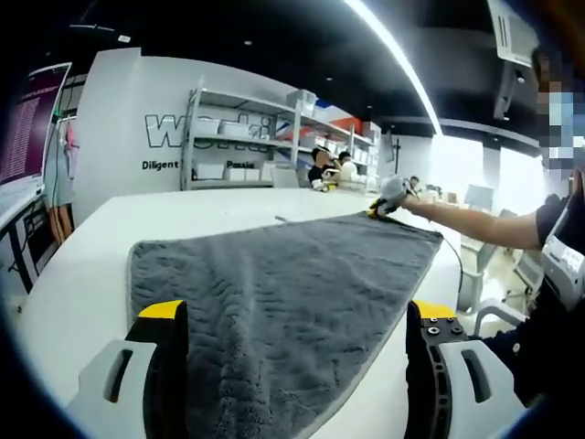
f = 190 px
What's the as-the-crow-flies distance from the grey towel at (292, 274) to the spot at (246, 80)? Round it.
3.4 meters
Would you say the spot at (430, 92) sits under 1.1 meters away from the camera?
no
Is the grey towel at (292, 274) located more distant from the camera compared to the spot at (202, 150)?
no
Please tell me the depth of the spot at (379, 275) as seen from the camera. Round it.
0.3 meters
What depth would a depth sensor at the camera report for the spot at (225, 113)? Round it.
2.5 meters
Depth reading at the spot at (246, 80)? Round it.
2.5 meters
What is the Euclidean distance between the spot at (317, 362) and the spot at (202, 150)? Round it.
2.9 meters
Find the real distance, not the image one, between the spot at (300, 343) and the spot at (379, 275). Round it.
0.2 meters
